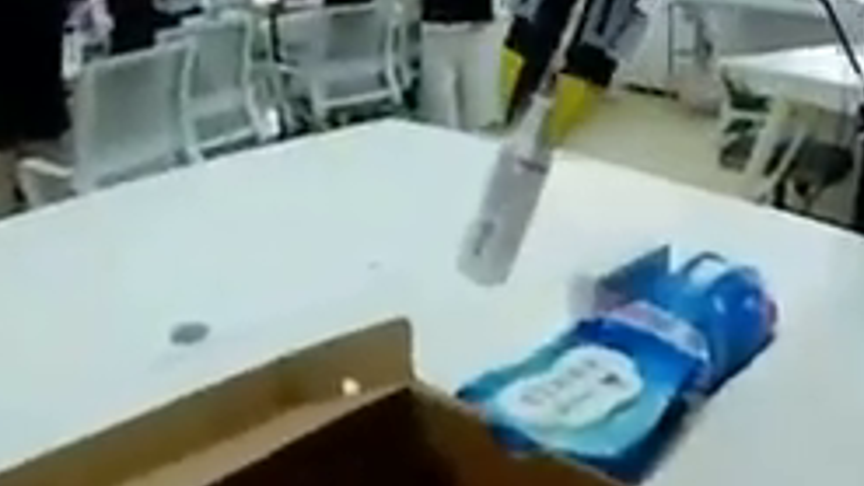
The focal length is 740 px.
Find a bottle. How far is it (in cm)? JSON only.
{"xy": [522, 166], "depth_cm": 43.8}
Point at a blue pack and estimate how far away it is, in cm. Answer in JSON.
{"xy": [606, 393], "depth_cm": 48.4}
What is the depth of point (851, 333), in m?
0.605
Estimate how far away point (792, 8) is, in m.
4.277
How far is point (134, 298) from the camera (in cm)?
72.6
